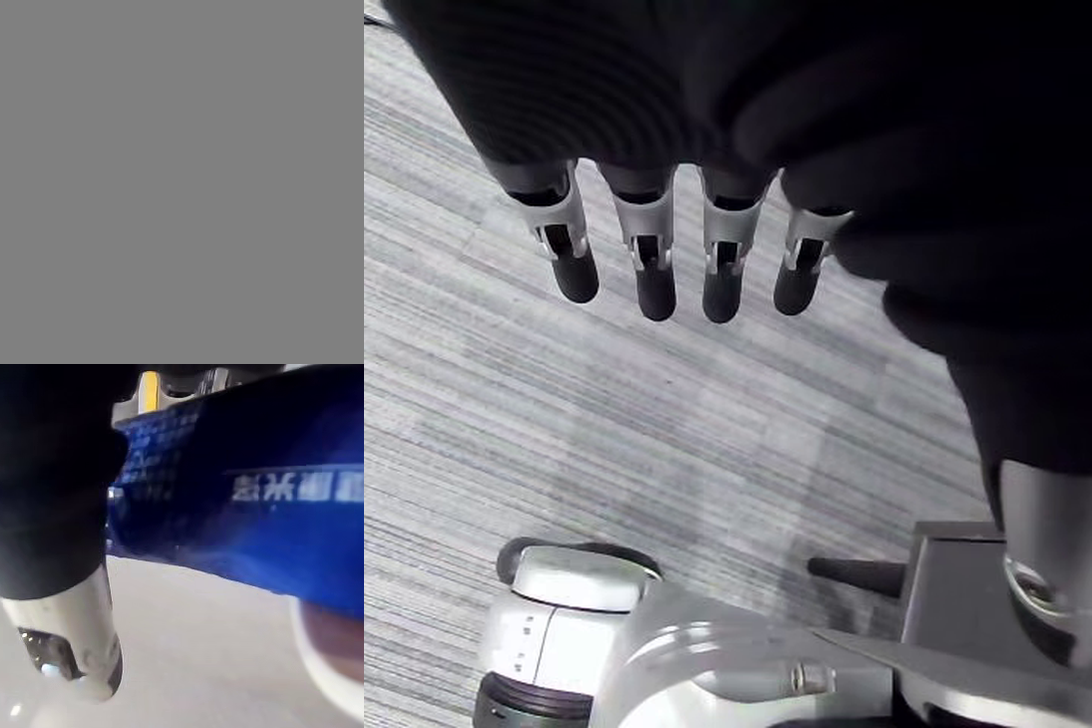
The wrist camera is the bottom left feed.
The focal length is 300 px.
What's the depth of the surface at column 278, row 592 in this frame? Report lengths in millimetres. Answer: roughly 77 millimetres
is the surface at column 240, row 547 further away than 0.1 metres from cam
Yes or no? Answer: no
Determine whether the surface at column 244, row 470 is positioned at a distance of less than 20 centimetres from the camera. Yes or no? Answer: yes
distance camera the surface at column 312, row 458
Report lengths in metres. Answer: roughly 0.065 metres
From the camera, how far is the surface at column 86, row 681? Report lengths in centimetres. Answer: roughly 8.2 centimetres
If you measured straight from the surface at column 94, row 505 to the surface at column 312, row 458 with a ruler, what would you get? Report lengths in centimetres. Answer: roughly 4.4 centimetres
